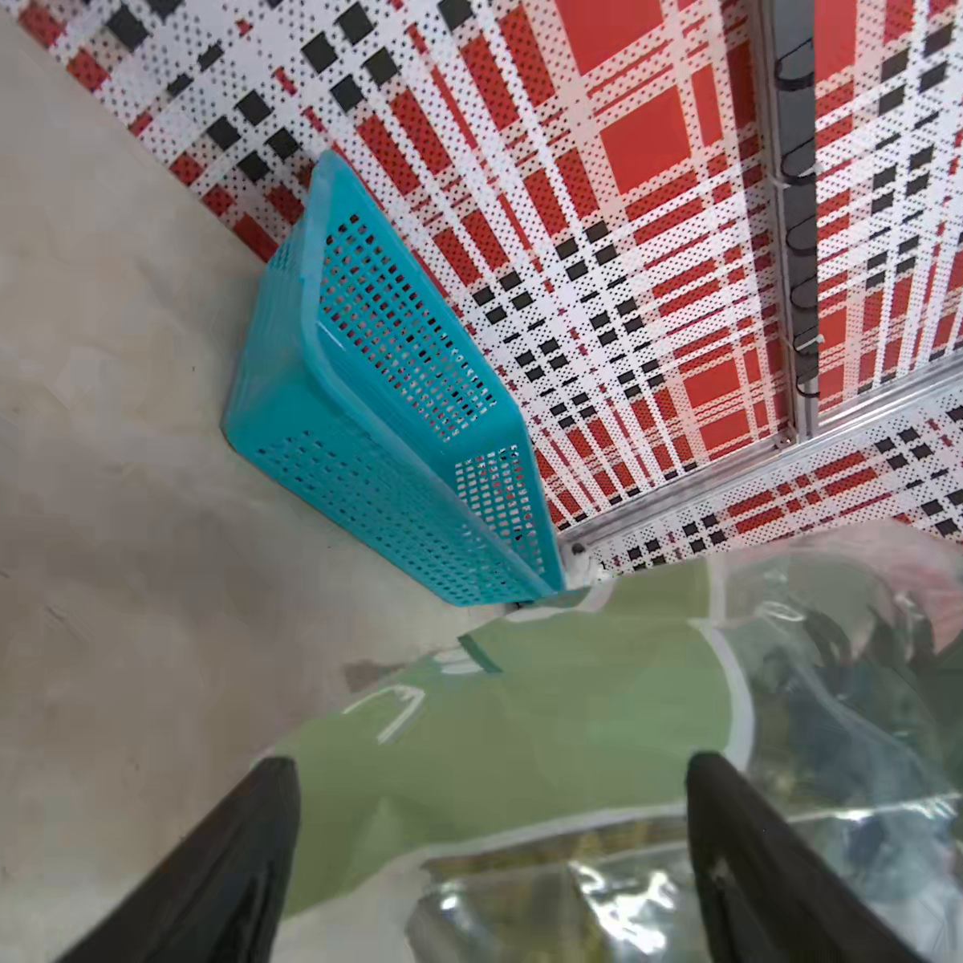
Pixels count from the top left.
Input: Is the tool tip left of the teal basket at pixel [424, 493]? (yes/no)
Output: no
Input: Would the gripper still be short of the teal basket after advancing 60 cm in the direction it points? (yes/no)
Output: no
